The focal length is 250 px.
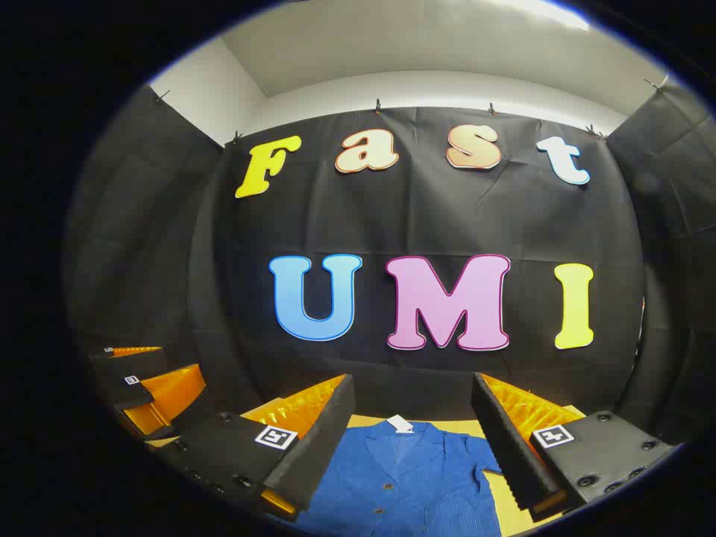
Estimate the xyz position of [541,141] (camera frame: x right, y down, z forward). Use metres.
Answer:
(0.585, -0.512, 0.520)

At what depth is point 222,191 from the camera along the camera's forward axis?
851 millimetres

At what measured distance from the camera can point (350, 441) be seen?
0.52 metres

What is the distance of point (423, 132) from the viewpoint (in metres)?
0.67

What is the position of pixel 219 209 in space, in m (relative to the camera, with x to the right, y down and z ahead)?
(-0.586, -0.268, 0.842)

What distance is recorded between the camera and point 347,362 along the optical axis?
72.1 cm

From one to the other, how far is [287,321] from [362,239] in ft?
1.37

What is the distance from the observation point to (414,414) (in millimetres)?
641

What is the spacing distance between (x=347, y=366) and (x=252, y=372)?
43.8 cm

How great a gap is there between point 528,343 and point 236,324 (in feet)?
3.33

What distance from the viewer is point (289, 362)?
2.649 feet

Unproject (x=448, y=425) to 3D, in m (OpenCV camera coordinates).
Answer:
(0.258, 0.576, 0.569)

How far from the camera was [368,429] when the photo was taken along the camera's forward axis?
1.942ft

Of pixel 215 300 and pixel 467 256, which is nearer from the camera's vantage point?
pixel 467 256

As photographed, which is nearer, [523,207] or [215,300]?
[523,207]

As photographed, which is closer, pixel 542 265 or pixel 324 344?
pixel 542 265

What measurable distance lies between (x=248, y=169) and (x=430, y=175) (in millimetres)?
751

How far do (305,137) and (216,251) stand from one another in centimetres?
61.5

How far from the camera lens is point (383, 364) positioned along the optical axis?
26.71 inches

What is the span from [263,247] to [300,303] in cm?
28.0

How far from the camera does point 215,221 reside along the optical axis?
32.88 inches
